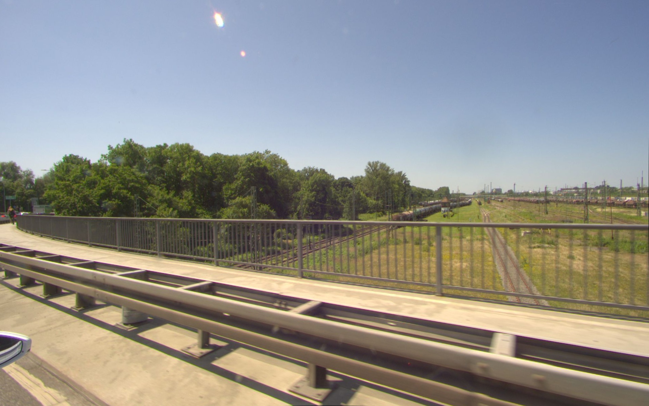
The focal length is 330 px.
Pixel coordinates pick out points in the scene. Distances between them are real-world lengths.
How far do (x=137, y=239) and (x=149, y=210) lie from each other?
192 ft

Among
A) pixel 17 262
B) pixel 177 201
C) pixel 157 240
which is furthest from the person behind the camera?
pixel 177 201

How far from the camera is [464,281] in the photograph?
124 feet

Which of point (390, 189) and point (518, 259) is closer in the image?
point (518, 259)

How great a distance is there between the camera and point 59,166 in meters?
63.3

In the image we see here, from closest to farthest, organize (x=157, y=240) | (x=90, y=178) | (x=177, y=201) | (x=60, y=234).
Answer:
(x=157, y=240)
(x=60, y=234)
(x=90, y=178)
(x=177, y=201)

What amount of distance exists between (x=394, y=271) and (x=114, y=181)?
5091 cm

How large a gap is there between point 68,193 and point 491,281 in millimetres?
64262

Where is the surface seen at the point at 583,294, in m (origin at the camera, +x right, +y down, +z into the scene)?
(25.04, 7.89, 32.13)

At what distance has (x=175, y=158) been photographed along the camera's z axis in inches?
3095

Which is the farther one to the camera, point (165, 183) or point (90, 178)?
point (165, 183)

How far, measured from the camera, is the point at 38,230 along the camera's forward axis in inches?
664

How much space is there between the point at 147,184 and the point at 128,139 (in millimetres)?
14834

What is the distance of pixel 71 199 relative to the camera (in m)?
51.6

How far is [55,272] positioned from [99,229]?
23.7 ft

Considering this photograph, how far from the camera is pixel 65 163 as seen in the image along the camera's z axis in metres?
63.7

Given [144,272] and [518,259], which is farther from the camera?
[518,259]

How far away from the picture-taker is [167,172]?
256 ft

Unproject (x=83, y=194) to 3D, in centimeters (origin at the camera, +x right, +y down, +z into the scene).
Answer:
(-3716, -216, 5121)

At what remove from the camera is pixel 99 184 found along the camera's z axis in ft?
188

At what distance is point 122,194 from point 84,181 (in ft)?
23.7

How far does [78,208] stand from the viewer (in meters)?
50.9

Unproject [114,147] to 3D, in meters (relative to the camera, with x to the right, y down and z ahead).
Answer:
(-49.11, -13.94, 77.46)
